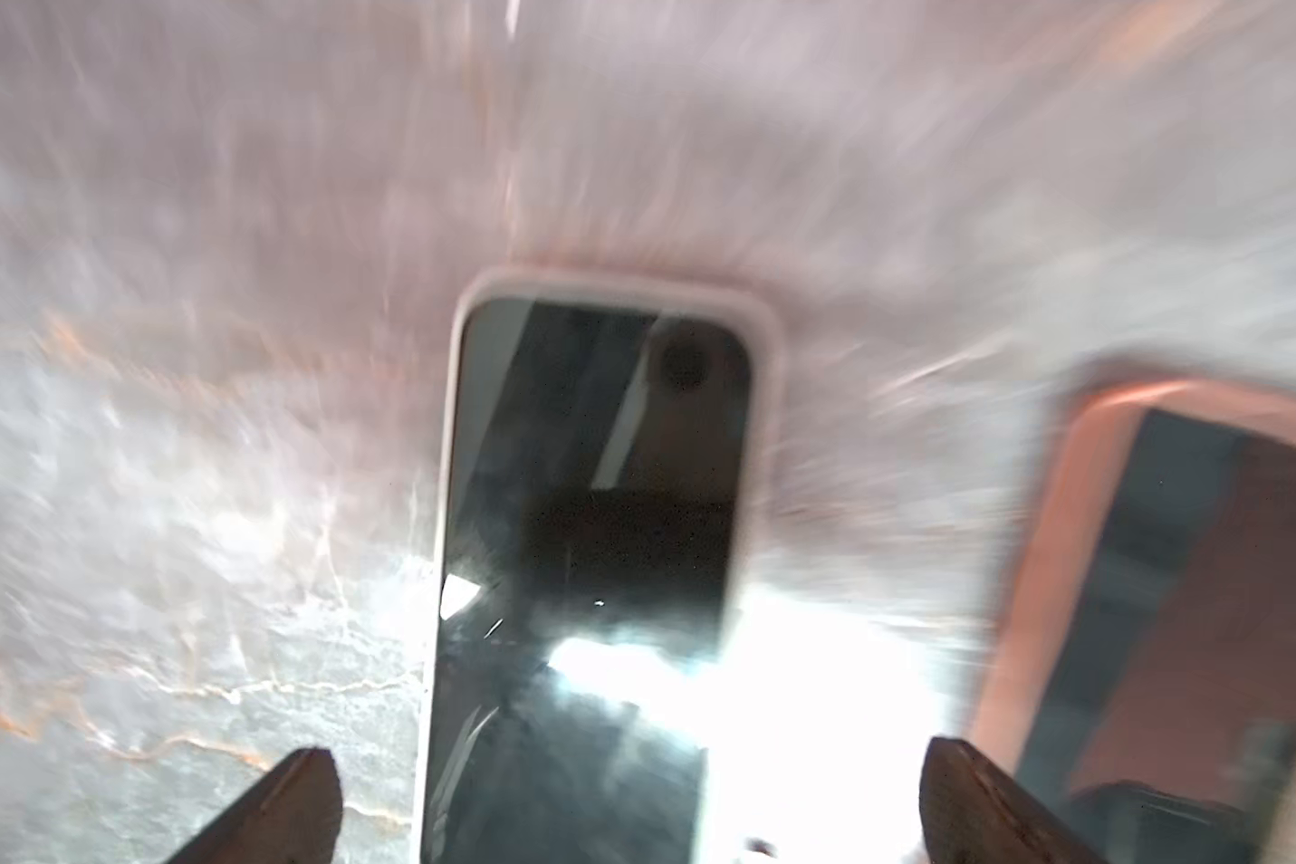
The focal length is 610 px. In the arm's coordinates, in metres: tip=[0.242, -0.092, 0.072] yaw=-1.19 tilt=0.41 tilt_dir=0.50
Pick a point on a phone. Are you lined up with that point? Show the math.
Phone: pixel (602, 398)
Going straight down, the gripper lands at: (642, 625)
Offset right in the image ~ -0.009 m
Offset up in the image ~ 0.052 m
Image right, in the arm's axes = (cos(yaw), sin(yaw)) = (cos(-1.19), sin(-1.19)) = (0.372, -0.928)
Image up, in the arm's axes = (-sin(yaw), cos(yaw)) = (0.928, 0.372)
Move = offset right * image right + offset up * image up = -0.009 * (0.372, -0.928) + 0.052 * (0.928, 0.372) = (0.045, 0.028) m
Target = tip + move = (0.242, -0.092) + (0.045, 0.028) = (0.287, -0.064) m
Length of the move = sqrt(0.045**2 + 0.028**2) = 0.053 m
Lined up (within 0.02 m)? 0.053 >= 0.02, so no
